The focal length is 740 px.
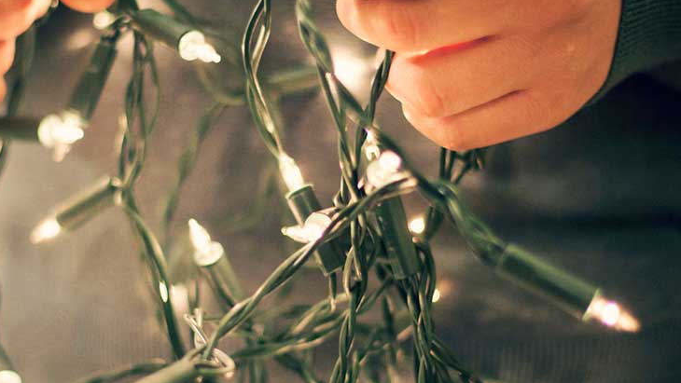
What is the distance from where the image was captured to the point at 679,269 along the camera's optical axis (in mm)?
526

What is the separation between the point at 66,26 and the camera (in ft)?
1.72

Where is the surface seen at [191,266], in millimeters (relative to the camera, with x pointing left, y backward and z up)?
(91, -444, -46)

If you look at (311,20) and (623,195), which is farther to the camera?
(623,195)

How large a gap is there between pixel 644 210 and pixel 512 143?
103mm

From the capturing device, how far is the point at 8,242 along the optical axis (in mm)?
589

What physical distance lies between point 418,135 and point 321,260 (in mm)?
212

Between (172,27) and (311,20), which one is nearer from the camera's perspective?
(311,20)

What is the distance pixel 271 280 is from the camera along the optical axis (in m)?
0.30

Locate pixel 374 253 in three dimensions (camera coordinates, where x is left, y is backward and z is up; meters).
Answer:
(-0.01, -0.32, -0.03)

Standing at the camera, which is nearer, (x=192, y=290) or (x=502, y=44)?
(x=502, y=44)

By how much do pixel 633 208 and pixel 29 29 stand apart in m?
0.41

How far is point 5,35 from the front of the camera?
0.38 m

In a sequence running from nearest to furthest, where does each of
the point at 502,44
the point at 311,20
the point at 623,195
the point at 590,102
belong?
the point at 311,20 → the point at 502,44 → the point at 590,102 → the point at 623,195

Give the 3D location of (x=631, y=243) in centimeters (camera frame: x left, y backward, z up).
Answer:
(-19, -52, -3)

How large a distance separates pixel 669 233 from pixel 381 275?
0.29 metres

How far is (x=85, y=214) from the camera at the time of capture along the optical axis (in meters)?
0.41

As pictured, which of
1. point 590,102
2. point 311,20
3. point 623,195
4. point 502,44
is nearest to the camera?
point 311,20

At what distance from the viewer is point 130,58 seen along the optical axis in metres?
0.53

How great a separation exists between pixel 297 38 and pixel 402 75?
169mm

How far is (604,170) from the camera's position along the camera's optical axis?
512mm

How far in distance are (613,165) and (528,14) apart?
22 centimetres

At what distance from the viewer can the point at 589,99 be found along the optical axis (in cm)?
38
